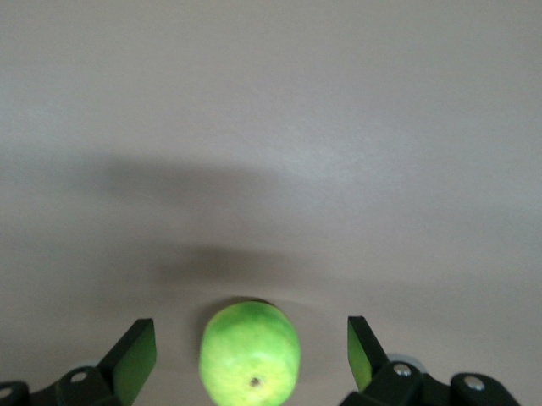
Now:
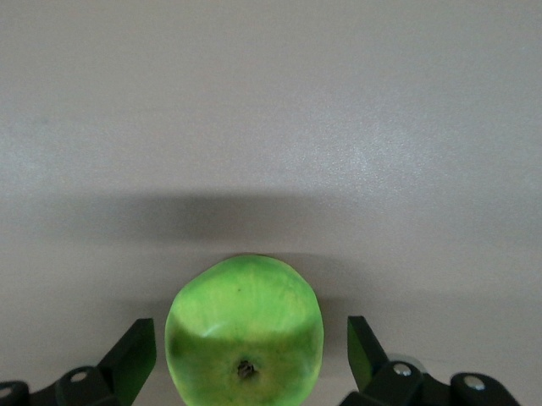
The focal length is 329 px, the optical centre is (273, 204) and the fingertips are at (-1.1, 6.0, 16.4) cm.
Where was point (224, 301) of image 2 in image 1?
[247, 342]
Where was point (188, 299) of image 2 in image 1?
[222, 339]
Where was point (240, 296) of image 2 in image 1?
[257, 340]
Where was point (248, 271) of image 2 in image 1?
[261, 322]
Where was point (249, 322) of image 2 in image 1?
[260, 356]
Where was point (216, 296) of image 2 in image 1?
[242, 337]
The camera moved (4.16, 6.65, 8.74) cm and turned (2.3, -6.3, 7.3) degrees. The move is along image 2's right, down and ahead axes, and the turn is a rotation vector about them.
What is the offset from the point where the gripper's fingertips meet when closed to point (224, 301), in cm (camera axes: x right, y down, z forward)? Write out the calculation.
Same point in image 1: (247, 342)
Lens distortion: small
Corrected for the turn = (247, 342) rotated by (-2.3, 6.3, -7.3) degrees = (302, 358)
Disparity in x = 302 - 224 = 78 px
Pixels from centre = 302 - 273 = 29 px
Depth = (focal length * move right - pixels from centre * move ahead) / disparity = (329 * 4.16 - 29 * 8.74) / 78 = (1368.64 - 253.46) / 78 = 1115.18 / 78 = 14.3 cm
Right of the camera = (x - centre x) * depth / focal length = (224 - 273) * 14.3 / 329 = -2.1 cm
Down from the camera = (y - centre y) * depth / focal length = (301 - 204) * 14.3 / 329 = 4.2 cm
Offset = (right, down, depth) - fingertips = (-2.1, 4.2, 14.3) - (-1.1, 6.0, 16.4) = (-1.0, -1.8, -2.1) cm
Between the fingers? no
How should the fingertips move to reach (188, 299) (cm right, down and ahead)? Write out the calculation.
Same point in image 1: (222, 339)
Lens distortion: small
Corrected for the turn = (222, 339) rotated by (-2.3, 6.3, -7.3) degrees = (276, 357)
Disparity in x = 276 - 188 = 88 px
Pixels from centre = 276 - 273 = 3 px
Depth = (focal length * move right - pixels from centre * move ahead) / disparity = (329 * 4.16 - 3 * 8.74) / 88 = (1368.64 - 26.22) / 88 = 1342.42 / 88 = 15.3 cm
Right of the camera = (x - centre x) * depth / focal length = (188 - 273) * 15.3 / 329 = -4.0 cm
Down from the camera = (y - centre y) * depth / focal length = (299 - 204) * 15.3 / 329 = 4.4 cm
Offset = (right, down, depth) - fingertips = (-4.0, 4.4, 15.3) - (-1.1, 6.0, 16.4) = (-2.9, -1.6, -1.1) cm
Between the fingers? maybe
